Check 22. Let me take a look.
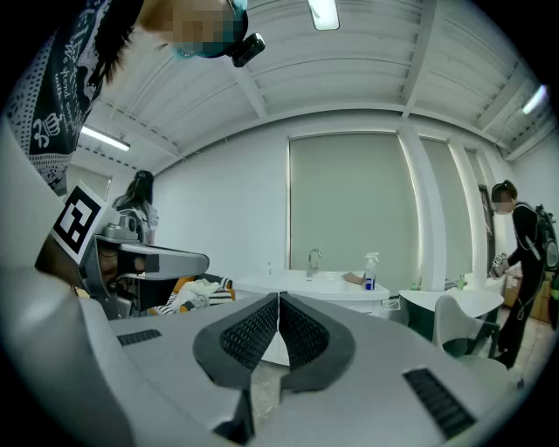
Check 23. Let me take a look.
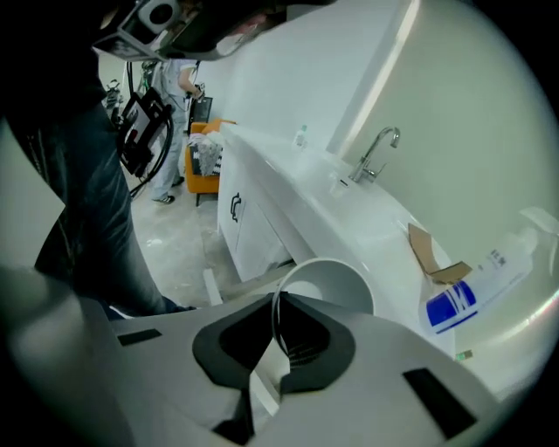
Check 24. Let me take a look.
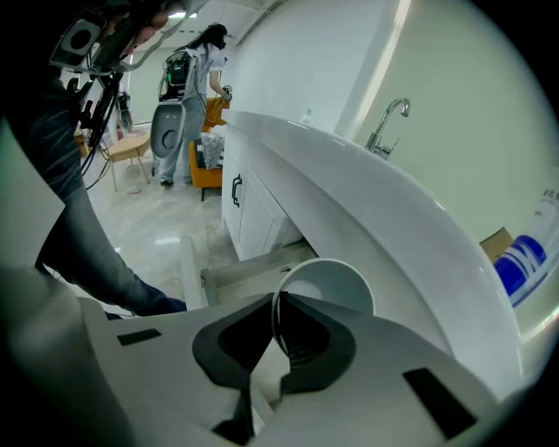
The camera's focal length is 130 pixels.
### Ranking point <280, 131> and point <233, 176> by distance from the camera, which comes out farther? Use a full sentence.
For point <280, 131> versus point <233, 176>, the deeper object is point <233, 176>.

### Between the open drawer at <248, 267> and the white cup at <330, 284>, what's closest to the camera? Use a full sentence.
Between the open drawer at <248, 267> and the white cup at <330, 284>, the one more in the foreground is the white cup.

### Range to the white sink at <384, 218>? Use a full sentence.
The range from the camera to the white sink at <384, 218> is 0.07 metres.

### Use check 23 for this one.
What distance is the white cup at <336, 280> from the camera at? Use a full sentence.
Relative to the camera, the white cup at <336, 280> sits at a depth of 0.12 metres.

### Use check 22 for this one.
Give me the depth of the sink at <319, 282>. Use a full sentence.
Along the camera's viewing axis, the sink at <319, 282> is 1.03 metres out.

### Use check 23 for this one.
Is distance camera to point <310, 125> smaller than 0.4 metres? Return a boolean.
False

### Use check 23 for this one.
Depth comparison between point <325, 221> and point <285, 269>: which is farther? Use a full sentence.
Comparing how far point <325, 221> and point <285, 269> are from the camera, the farther is point <285, 269>.

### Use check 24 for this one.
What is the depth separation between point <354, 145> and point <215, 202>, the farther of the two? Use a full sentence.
Behind point <354, 145>, at a greater camera distance, sits point <215, 202>, by 1.13 metres.

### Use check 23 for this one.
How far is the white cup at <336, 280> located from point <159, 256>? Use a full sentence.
The real-world distance between the white cup at <336, 280> and point <159, 256> is approximately 1.18 metres.

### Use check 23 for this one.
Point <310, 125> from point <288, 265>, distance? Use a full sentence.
Between point <310, 125> and point <288, 265>, the distance is 0.84 metres.

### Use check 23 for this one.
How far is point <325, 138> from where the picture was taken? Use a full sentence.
Point <325, 138> sits 0.63 metres from the camera.

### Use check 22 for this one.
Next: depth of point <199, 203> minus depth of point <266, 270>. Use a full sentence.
From the viewpoint, point <199, 203> is farther than point <266, 270> by approximately 0.55 metres.

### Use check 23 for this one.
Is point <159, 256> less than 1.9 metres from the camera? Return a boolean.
True

